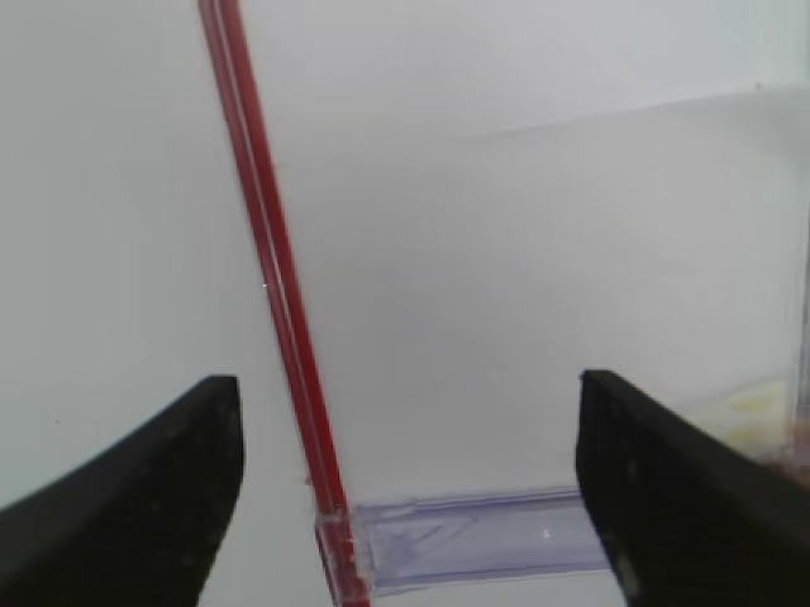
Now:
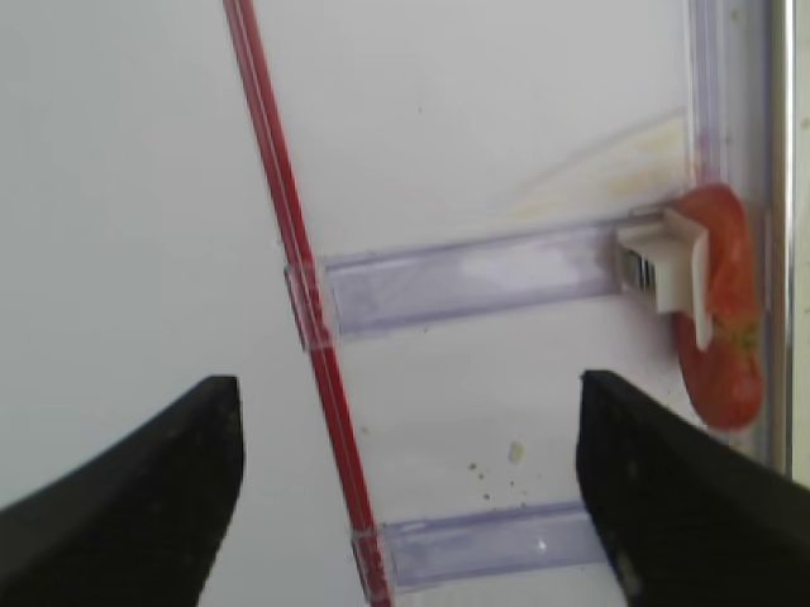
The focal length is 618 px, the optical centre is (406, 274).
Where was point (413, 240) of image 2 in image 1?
[462, 491]
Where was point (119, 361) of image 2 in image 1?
hidden
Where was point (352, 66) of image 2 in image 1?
[401, 317]
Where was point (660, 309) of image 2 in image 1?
out of view
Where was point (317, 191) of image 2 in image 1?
[355, 438]
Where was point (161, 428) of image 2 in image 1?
on the gripper
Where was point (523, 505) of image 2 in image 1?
out of view
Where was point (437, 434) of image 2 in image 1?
out of view
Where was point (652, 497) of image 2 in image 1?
on the gripper
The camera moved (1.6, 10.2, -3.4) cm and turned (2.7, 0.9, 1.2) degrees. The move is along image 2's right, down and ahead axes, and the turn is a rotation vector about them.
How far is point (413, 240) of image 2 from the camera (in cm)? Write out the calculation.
Same point in image 1: (462, 491)
Lens distortion: small
Corrected for the turn = (462, 491) rotated by (-2.7, -0.9, -1.2) degrees = (458, 523)
Parallax in y = 523 - 240 = 283 px
Pixels from centre = 523 - 274 = 249 px
Depth = (focal length * move down - pixels from centre * move ahead) / parallax = (618 * 10.2 - 249 * (-3.4)) / 283 = (6303.6 - (-846.6)) / 283 = 7150.2 / 283 = 25.3 cm
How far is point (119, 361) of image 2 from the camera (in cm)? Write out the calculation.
Same point in image 1: hidden, so can't triangulate
Depth by eye ≈ 27.6 cm
